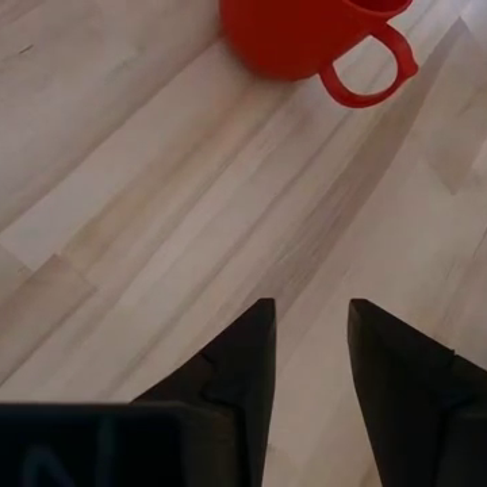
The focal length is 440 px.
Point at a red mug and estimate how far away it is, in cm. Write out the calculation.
Position in the image: (291, 35)
Edges: (237, 54), (411, 54)
Span in pixels = 411 - 237 = 174 px
True span ≈ 10.4 cm
Depth = focal length · true span / span in pixels = 440 · 10.4 / 174 = 26.3 cm
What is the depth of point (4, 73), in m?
0.21
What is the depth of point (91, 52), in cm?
23.2
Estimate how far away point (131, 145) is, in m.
0.24
